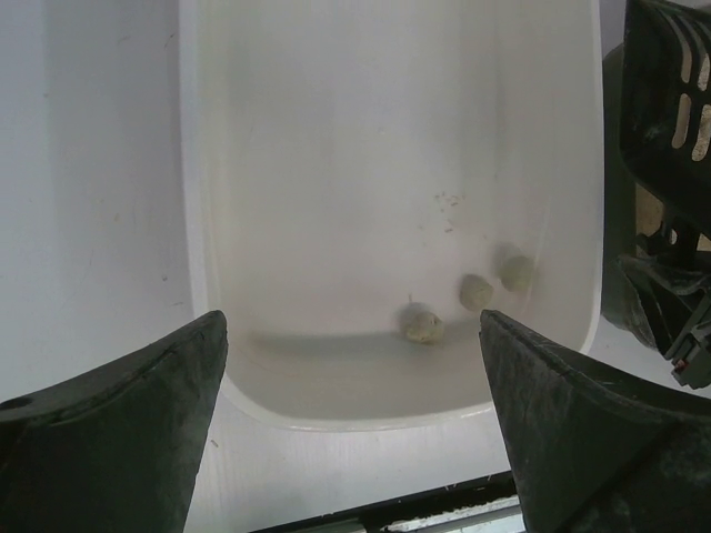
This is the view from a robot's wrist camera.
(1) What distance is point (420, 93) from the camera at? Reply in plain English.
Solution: Estimated at 402mm.
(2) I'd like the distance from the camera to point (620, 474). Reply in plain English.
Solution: The depth is 70mm.
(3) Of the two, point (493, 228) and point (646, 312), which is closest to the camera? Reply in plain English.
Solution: The closer one is point (646, 312).
